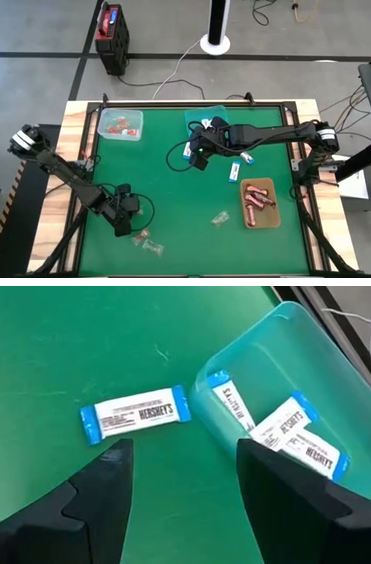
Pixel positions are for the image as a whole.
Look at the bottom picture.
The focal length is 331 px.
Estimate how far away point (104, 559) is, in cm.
7.0
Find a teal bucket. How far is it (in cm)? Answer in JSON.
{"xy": [315, 402], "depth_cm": 33.8}
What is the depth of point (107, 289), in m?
0.321
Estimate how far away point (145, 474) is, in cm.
28.2
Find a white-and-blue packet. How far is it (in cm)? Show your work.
Pixel: (136, 413)
Edge pixels: (84, 426), (185, 400)
Apparent size = √((185 - 84)² + (426 - 400)²) = 104 px
Real size ≈ 9.2 cm
Distance from the camera = focal length × real size / apparent size = 331 × 9.2 / 104 = 29.3 cm
